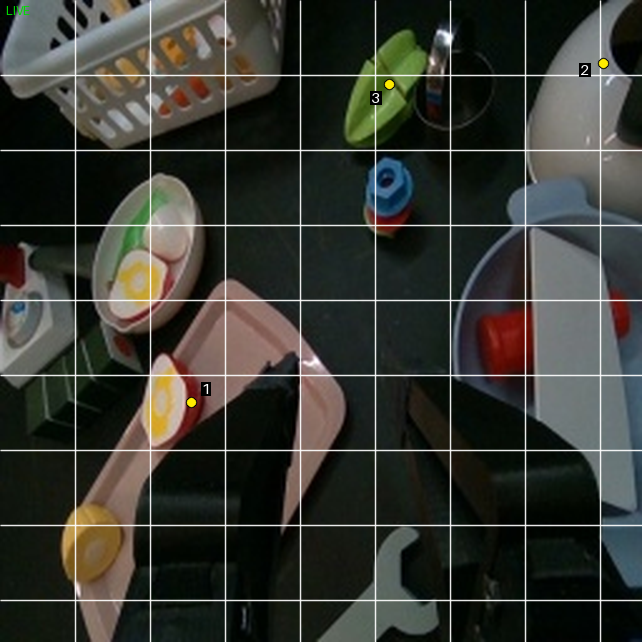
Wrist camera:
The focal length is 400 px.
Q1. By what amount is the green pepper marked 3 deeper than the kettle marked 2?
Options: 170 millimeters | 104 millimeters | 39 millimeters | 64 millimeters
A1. 104 millimeters

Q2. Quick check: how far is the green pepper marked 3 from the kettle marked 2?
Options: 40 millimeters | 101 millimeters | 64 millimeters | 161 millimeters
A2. 161 millimeters

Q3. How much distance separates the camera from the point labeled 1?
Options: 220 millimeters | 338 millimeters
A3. 338 millimeters

